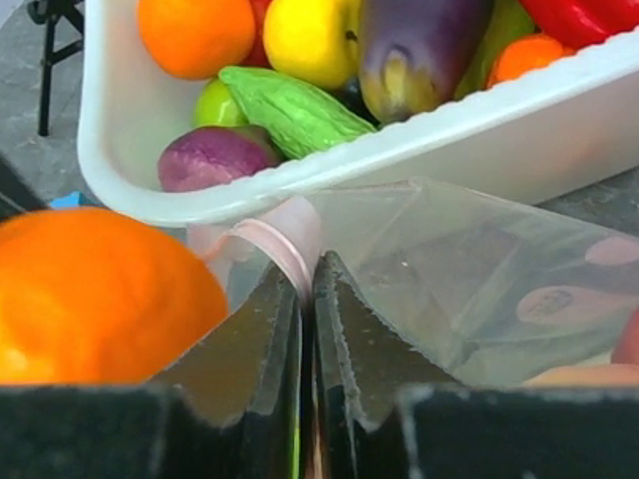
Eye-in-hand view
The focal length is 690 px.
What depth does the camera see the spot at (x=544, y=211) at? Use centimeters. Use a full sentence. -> The estimated depth of the spot at (x=544, y=211) from the camera is 37.3 cm.
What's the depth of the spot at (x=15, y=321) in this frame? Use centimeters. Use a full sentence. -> The spot at (x=15, y=321) lies at roughly 14.0 cm from the camera.
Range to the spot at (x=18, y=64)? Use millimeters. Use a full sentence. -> The z-distance from the camera to the spot at (x=18, y=64) is 671 mm.
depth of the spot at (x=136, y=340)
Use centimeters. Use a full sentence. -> Relative to the camera, the spot at (x=136, y=340) sits at a depth of 14.7 cm.
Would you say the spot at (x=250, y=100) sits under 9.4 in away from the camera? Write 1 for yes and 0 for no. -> 0
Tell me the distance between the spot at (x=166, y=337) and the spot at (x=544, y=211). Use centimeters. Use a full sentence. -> A straight line from the spot at (x=166, y=337) to the spot at (x=544, y=211) would be 27.3 cm long.
